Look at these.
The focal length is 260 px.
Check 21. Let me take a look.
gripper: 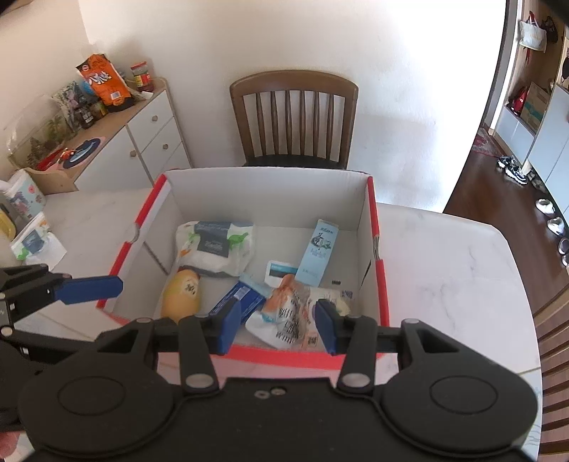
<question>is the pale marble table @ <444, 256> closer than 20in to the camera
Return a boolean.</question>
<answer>true</answer>
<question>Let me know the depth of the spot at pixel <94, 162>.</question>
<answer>23.7in</answer>
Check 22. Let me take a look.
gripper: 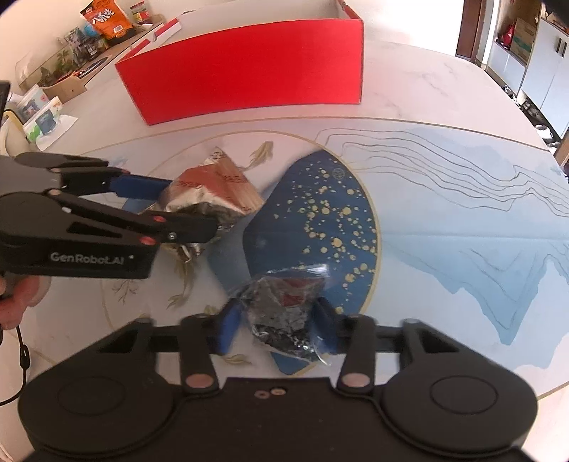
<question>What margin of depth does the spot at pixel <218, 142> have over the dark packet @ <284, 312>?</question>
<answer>5.3in</answer>
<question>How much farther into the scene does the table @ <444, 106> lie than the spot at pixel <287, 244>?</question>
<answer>2.5in</answer>
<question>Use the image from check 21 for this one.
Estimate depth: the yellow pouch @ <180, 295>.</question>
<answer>11.7in</answer>
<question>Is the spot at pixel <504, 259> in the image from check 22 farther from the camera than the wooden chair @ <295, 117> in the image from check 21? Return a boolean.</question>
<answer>false</answer>
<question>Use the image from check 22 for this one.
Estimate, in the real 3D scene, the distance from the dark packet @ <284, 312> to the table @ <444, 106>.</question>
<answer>12.9in</answer>
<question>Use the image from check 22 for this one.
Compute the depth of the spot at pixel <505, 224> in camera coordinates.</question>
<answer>7.0in</answer>
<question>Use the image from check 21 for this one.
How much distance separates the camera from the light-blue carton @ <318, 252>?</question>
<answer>12.6in</answer>
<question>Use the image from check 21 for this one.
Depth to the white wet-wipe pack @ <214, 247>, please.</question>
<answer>13.3in</answer>
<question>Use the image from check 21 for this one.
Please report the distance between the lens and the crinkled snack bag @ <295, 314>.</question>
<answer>11.9in</answer>
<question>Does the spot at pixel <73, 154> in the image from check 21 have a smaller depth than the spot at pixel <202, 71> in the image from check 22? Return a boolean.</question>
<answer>false</answer>
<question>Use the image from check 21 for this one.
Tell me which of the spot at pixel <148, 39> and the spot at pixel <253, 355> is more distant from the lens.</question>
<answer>the spot at pixel <148, 39></answer>
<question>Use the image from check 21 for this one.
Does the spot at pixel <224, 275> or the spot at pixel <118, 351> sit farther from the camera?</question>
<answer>the spot at pixel <224, 275></answer>
